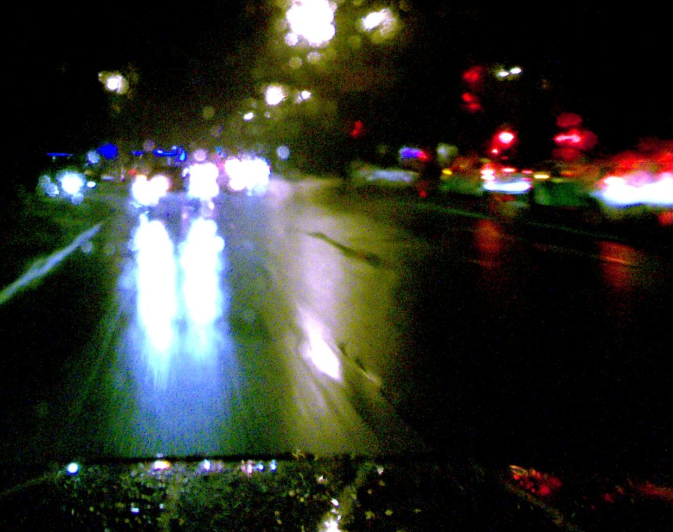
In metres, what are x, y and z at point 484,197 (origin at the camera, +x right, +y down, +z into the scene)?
(5.24, -2.61, 22.84)

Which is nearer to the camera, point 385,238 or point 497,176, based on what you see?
point 385,238

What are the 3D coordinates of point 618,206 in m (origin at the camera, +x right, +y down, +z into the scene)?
(6.64, -1.58, 16.07)

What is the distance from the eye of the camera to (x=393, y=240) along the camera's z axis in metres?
12.4

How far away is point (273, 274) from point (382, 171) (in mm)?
37433

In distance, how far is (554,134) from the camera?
139ft

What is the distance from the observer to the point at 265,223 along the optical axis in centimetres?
1555

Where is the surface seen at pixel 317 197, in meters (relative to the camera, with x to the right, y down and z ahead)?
(-0.82, -2.99, 25.74)

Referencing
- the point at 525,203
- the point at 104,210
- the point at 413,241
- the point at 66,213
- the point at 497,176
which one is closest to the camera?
the point at 413,241

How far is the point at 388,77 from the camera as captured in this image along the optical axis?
29685 mm

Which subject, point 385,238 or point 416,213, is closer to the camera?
point 385,238

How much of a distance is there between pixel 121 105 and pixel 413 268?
1423 inches

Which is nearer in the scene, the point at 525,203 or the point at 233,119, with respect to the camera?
the point at 525,203

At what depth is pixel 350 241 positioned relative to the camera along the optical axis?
12057 mm

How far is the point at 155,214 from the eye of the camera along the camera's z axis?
17664 mm

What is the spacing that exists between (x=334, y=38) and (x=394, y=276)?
23.0 meters

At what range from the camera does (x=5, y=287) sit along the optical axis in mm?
6483

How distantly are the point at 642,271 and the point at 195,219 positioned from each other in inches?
451

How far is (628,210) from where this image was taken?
16.1 meters

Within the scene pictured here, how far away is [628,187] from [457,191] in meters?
8.62

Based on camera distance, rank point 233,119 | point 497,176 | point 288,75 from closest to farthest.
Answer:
point 497,176, point 288,75, point 233,119

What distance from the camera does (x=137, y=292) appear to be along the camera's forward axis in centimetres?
731

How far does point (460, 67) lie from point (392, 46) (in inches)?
493
